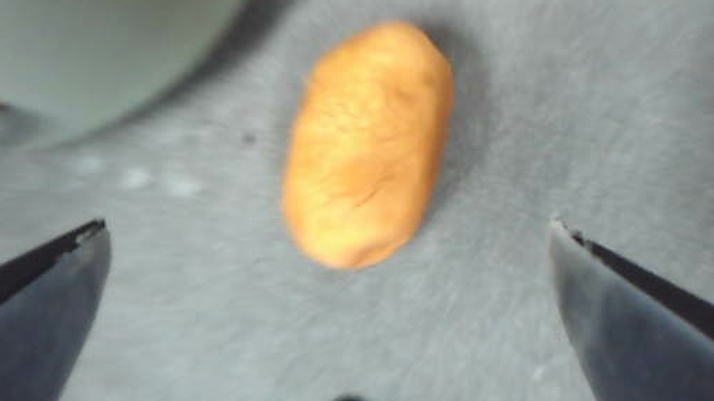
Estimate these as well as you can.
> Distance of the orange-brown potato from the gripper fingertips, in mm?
approx. 82 mm
